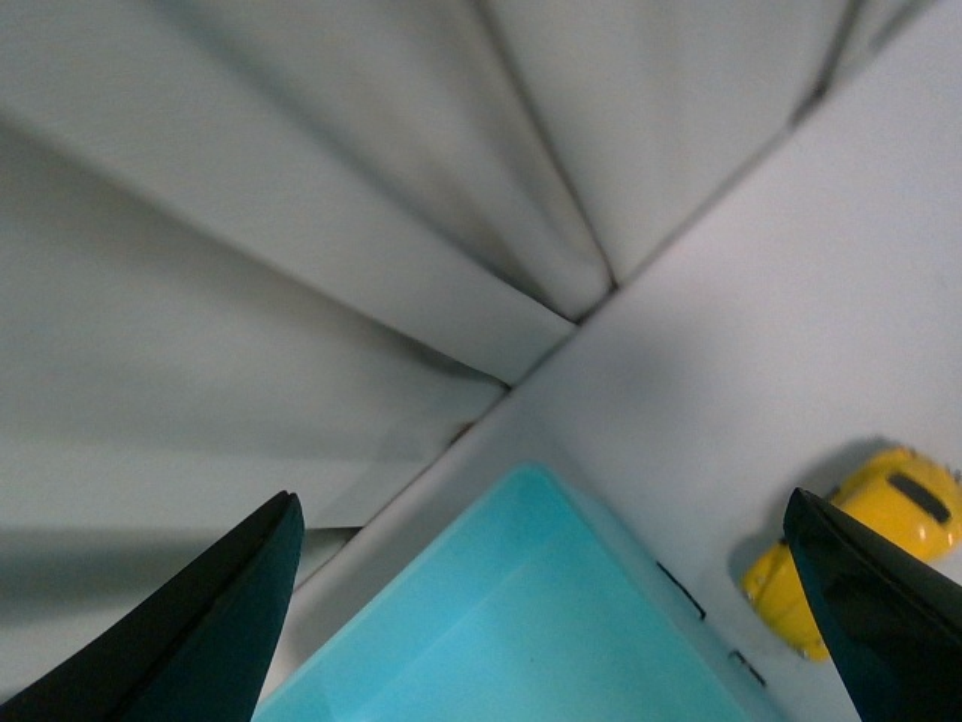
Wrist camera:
Is 0.44 meters more than the distance from the fingertips to the turquoise bin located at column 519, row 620?
(A) No (B) Yes
Answer: B
